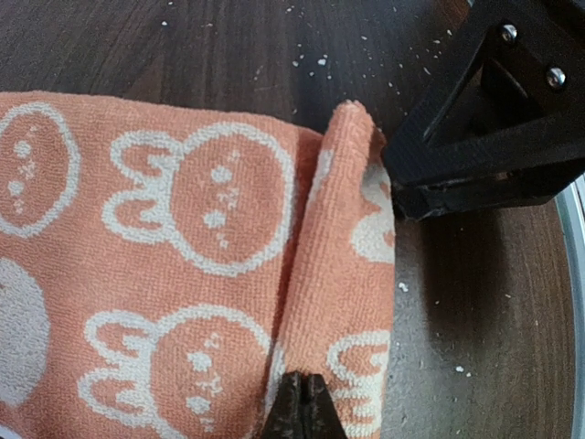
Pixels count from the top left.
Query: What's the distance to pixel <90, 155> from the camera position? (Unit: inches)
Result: 3.3
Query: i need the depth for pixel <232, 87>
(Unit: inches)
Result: 5.1
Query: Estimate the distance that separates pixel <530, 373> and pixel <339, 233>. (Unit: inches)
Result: 5.9
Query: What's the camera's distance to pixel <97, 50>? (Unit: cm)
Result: 11.8
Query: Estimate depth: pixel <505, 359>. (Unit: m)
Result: 0.128
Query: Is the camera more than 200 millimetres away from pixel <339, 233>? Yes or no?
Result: No.
